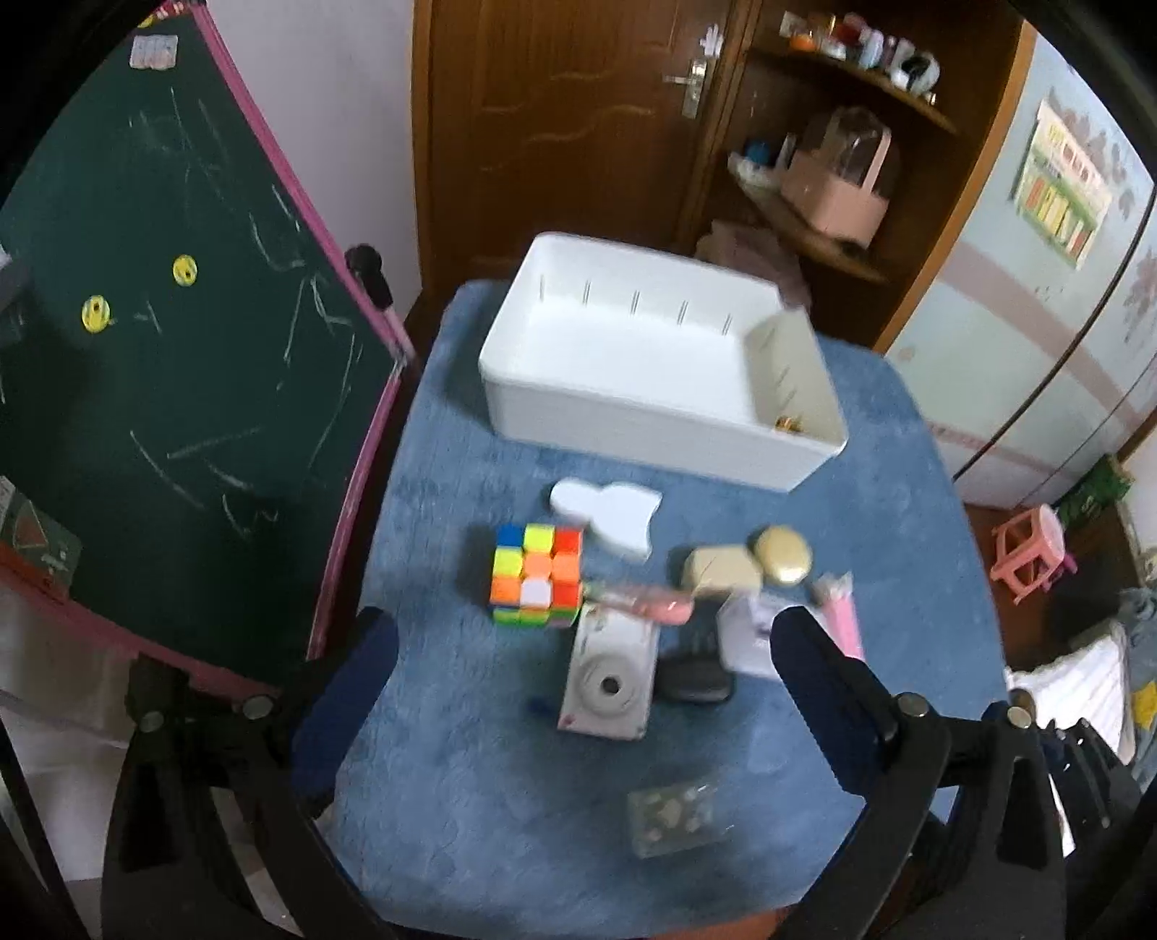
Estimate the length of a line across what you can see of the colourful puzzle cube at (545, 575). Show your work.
Physical size ≈ 5.4 cm
Edge pixels: (492, 574), (579, 576)
Size in pixels = sqrt((579 - 492)^2 + (576 - 574)^2) = 87 px
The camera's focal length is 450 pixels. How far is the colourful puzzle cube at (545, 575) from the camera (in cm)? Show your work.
Depth = focal length * physical size / size in pixels = 450 * 5.4 / 87 = 27.9 cm
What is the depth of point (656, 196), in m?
1.144
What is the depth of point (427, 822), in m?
0.214
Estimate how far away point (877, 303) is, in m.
0.775
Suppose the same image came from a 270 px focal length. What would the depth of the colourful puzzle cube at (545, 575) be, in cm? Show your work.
Depth = focal length * physical size / size in pixels = 270 * 5.4 / 87 = 16.8 cm
